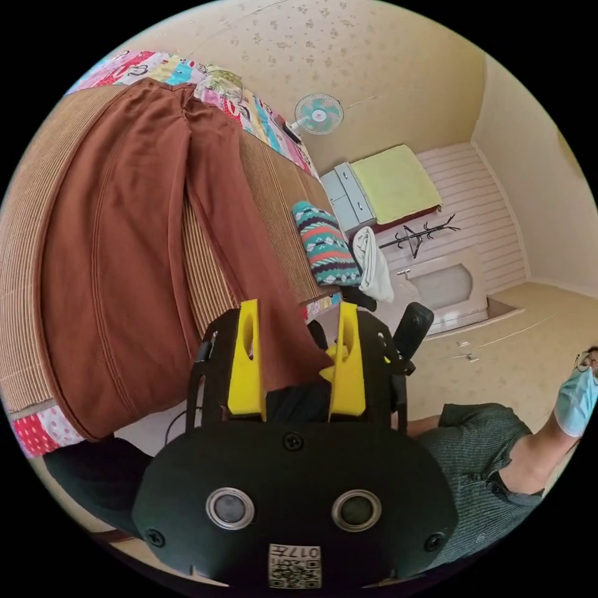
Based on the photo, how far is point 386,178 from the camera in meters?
2.042

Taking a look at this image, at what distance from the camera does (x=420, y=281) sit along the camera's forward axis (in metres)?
2.492

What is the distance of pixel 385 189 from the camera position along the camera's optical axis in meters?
2.095

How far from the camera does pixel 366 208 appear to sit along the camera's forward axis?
2.169 m

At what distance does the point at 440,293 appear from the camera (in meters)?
2.354

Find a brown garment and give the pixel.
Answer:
(124, 248)

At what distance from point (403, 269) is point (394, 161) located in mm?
1746

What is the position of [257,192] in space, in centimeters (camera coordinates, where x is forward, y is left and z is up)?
(60.4, 17.7, 44.8)

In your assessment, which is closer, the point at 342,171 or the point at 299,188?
the point at 299,188

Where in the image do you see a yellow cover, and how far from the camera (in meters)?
[393,184], 2.026 meters

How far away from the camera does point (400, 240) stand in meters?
2.371

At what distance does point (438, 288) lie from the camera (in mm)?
2357

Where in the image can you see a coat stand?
(417,237)

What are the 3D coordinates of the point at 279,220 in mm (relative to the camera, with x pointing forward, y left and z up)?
(691, 96, 358)

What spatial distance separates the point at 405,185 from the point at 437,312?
208.8 centimetres

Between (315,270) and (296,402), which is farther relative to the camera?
(315,270)

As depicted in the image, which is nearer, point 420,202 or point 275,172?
point 275,172

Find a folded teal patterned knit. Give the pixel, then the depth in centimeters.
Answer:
(327, 243), 75.2 centimeters

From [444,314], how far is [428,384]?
2057 mm

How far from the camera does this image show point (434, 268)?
7.583ft

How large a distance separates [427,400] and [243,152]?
1718 mm

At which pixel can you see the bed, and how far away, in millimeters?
(274, 187), 727 millimeters

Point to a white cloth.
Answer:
(374, 261)
